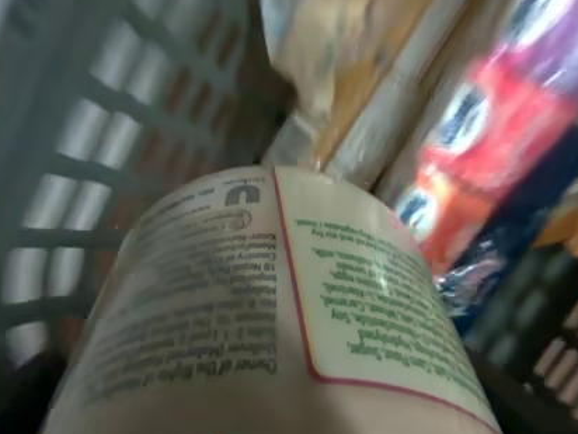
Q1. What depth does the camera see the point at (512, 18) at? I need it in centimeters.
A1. 20.4 centimeters

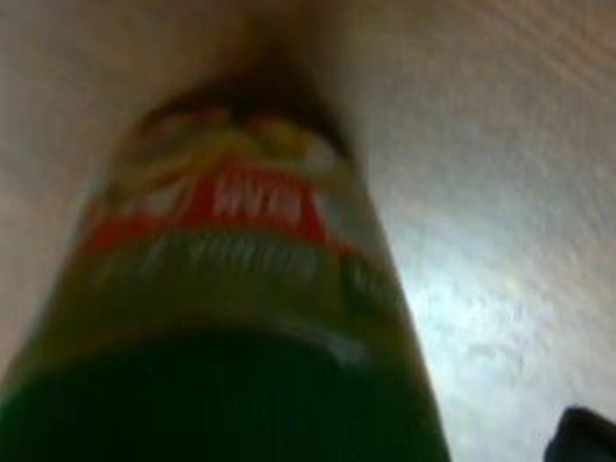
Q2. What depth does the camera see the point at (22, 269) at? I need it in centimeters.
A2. 13.6 centimeters

